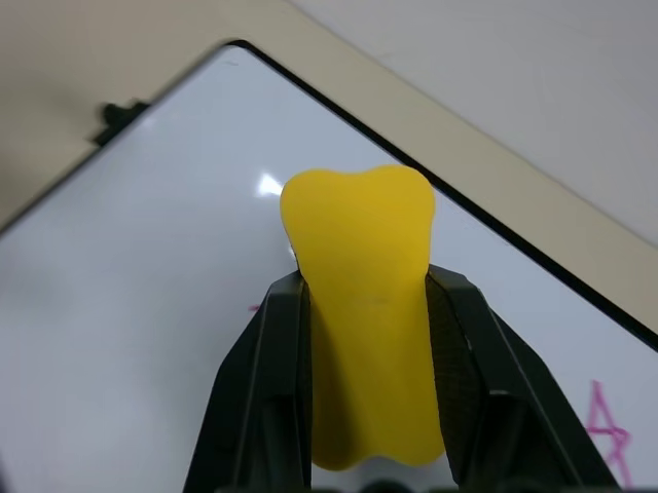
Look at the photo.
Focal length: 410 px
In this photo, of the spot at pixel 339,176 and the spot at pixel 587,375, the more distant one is the spot at pixel 587,375.
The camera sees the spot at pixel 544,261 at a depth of 15.0 cm.
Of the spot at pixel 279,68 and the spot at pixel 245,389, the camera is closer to the spot at pixel 245,389.
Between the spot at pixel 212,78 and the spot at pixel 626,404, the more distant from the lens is the spot at pixel 212,78.
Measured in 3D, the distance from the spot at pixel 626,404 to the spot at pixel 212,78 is 21.9 cm.
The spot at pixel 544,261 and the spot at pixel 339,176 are 9.6 cm apart.
